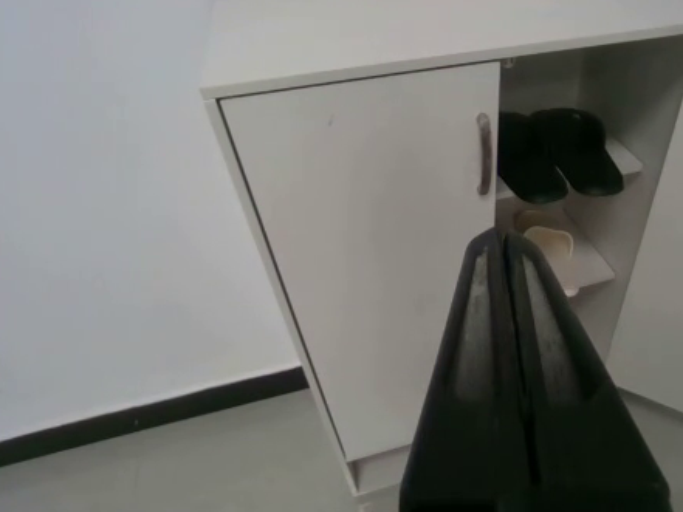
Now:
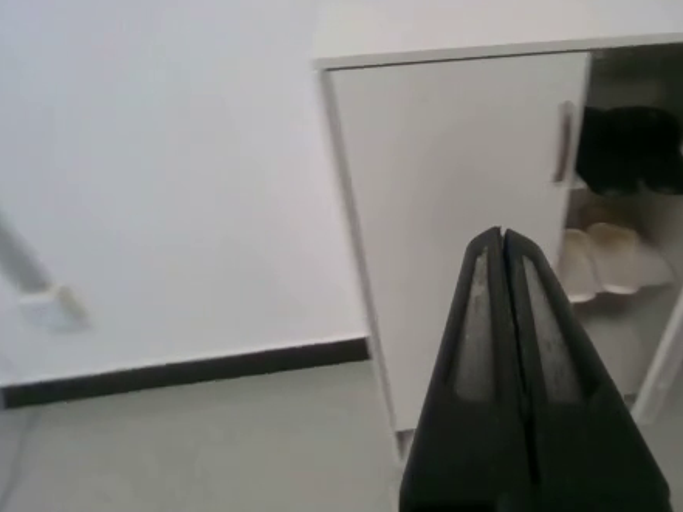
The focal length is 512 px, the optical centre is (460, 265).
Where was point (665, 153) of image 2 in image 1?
[592, 155]
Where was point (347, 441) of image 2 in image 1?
[297, 477]
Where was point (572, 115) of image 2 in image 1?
[489, 126]
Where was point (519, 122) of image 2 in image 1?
[435, 138]
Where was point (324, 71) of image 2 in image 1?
[216, 101]
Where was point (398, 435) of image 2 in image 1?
[351, 464]
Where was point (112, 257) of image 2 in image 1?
[8, 311]
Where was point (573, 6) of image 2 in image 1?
[481, 15]
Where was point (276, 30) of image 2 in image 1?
[170, 53]
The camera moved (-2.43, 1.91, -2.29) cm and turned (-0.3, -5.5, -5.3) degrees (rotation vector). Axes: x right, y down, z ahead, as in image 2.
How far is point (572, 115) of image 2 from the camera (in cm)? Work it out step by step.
Same point in image 1: (489, 126)
Lens distortion: small
With the camera's turn undone = (489, 126) rotated by (0.3, 5.5, 5.3) degrees = (552, 127)
Shift in x = 552 - 572 = -20 px
Pixels from centre = 552 - 460 = 92 px
Depth = (focal length * move right - pixels from centre * move ahead) / shift = (512 * (-2.43) - 92 * (-2.29)) / (-20) = (-1244.16 - (-210.68)) / (-20) = -1033.48 / (-20) = 51.7 cm
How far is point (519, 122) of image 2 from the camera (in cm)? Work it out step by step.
Same point in image 1: (435, 138)
Lens distortion: small
With the camera's turn undone = (435, 138) rotated by (0.3, 5.5, 5.3) degrees = (496, 136)
Shift in x = 496 - 519 = -23 px
Pixels from centre = 496 - 460 = 36 px
Depth = (focal length * move right - pixels from centre * move ahead) / shift = (512 * (-2.43) - 36 * (-2.29)) / (-23) = (-1244.16 - (-82.44)) / (-23) = -1161.72 / (-23) = 50.5 cm
